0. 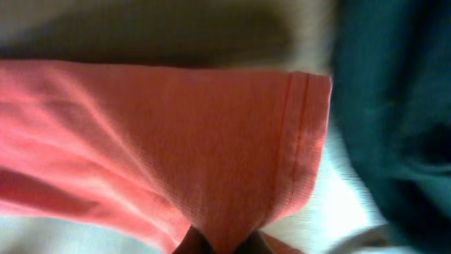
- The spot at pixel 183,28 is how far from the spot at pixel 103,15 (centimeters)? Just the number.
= 4.9
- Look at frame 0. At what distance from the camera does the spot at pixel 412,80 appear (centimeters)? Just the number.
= 10.2
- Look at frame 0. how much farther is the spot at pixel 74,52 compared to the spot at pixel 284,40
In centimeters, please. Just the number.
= 3.2
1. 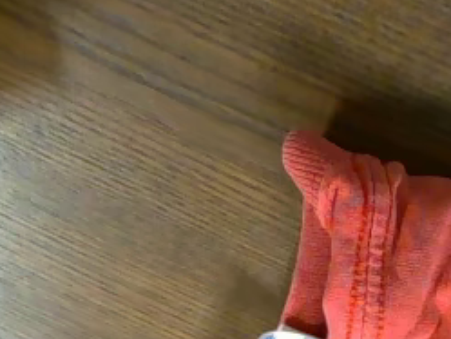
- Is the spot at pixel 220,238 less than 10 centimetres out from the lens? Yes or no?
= no
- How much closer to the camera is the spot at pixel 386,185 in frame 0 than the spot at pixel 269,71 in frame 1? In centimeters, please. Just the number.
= 3.7
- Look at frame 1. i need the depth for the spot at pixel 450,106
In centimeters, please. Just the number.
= 16.3
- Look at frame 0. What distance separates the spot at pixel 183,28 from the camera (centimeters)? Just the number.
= 12.2
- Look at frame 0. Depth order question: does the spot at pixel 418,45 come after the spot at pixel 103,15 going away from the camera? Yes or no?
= no
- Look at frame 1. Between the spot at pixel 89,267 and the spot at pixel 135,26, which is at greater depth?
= spot at pixel 89,267
